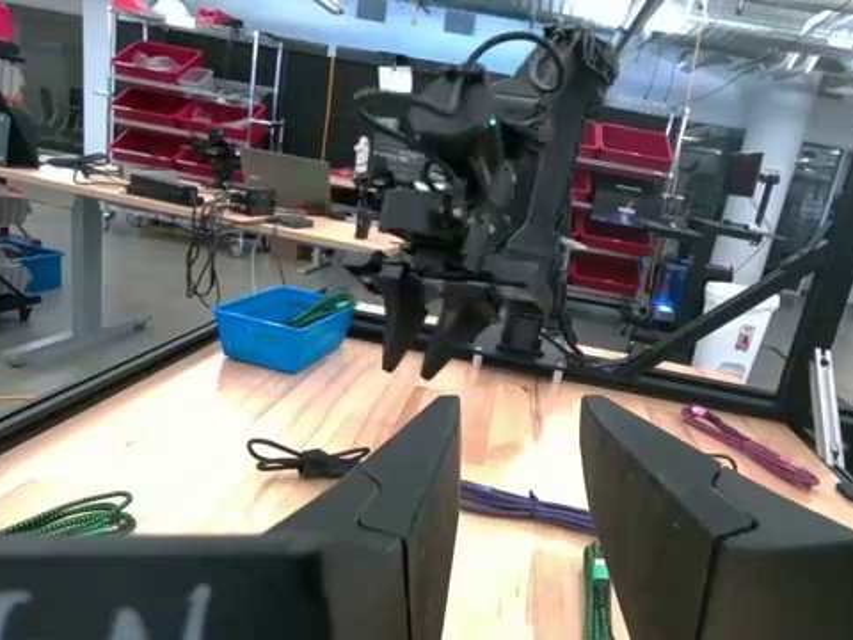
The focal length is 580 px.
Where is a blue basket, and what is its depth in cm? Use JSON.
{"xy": [263, 344], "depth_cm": 61.8}
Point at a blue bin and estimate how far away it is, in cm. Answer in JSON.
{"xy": [38, 258], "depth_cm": 290.9}
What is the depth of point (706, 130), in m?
4.452
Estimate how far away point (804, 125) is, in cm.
441.8
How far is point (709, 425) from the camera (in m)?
0.673
